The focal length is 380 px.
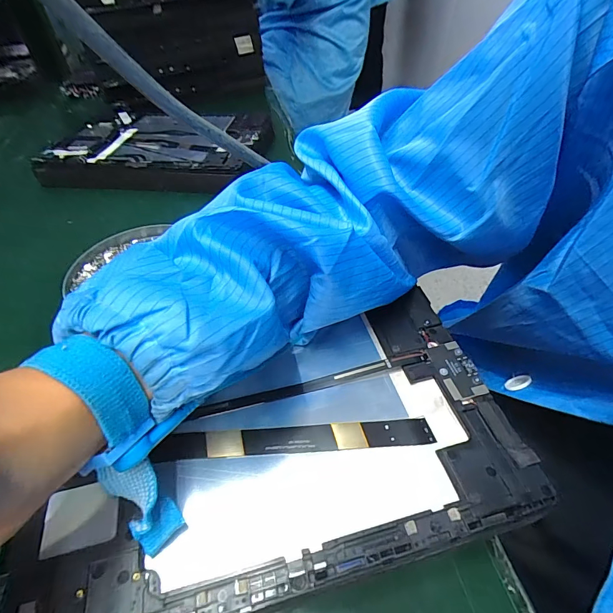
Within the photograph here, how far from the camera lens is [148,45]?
0.519m

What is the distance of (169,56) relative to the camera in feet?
1.758

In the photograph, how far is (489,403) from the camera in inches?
7.97

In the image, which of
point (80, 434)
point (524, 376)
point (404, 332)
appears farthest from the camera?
point (524, 376)

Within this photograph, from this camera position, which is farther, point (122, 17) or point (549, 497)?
point (122, 17)

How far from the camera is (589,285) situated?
0.201 metres

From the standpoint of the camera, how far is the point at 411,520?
0.547 feet

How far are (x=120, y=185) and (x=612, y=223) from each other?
17.20 inches

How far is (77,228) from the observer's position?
0.375m

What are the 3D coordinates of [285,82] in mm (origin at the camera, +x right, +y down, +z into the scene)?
(-56, -603, 1020)

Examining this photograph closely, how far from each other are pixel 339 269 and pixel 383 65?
2.102 metres

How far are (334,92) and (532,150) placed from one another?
103.4 centimetres

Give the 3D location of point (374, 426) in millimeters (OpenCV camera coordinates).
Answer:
(35, 63, 198)

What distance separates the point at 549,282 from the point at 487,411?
8.6 centimetres

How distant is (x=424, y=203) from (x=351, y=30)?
1.049m

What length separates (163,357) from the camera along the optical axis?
0.139 meters

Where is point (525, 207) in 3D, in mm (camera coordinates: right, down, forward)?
(127, -57, 219)

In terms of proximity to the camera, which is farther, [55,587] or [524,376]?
[524,376]

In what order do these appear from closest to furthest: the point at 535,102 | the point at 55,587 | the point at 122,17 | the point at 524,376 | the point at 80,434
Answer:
1. the point at 80,434
2. the point at 55,587
3. the point at 535,102
4. the point at 524,376
5. the point at 122,17

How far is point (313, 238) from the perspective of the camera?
0.579 ft

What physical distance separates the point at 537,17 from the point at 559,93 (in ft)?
0.120

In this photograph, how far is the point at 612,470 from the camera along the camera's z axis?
0.281 meters

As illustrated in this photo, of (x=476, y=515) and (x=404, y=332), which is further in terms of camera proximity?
(x=404, y=332)
